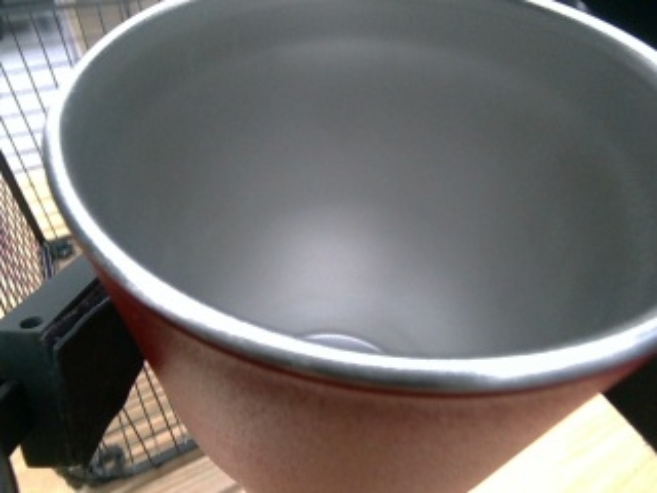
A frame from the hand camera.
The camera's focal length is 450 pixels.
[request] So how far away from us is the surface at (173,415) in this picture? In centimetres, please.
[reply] About 23.3 centimetres.
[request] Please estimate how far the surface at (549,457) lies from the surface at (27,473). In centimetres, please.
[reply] About 26.1 centimetres.
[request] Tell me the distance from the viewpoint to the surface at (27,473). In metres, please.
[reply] About 0.209 metres.
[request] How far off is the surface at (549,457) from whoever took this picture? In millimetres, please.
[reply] About 234 millimetres.
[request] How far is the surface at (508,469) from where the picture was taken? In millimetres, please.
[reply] About 227 millimetres.
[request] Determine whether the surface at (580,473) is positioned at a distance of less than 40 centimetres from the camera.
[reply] Yes.
